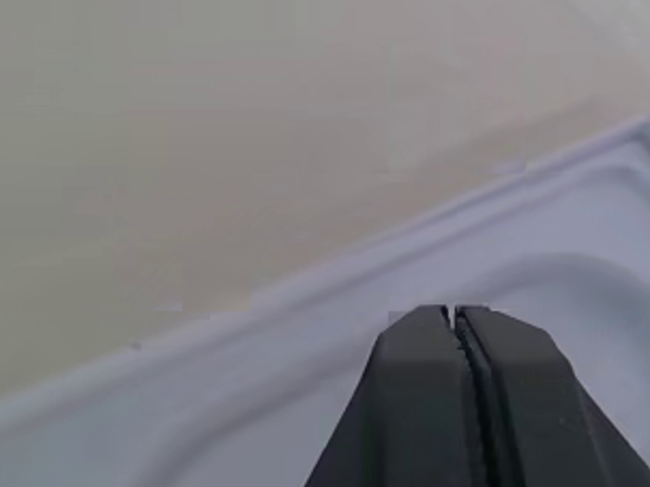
Question: Estimate how far from the lens the spot at x=451, y=262 is. (Unit: mm)
Answer: 179

Question: Nearer to camera: the spot at x=648, y=159, or the spot at x=419, y=410?
Answer: spot at x=419, y=410

Question: What's the camera's distance to the spot at x=464, y=485 in mm?
Answer: 62

Question: The spot at x=400, y=460 or the spot at x=262, y=355, which one's closer?
Answer: spot at x=400, y=460

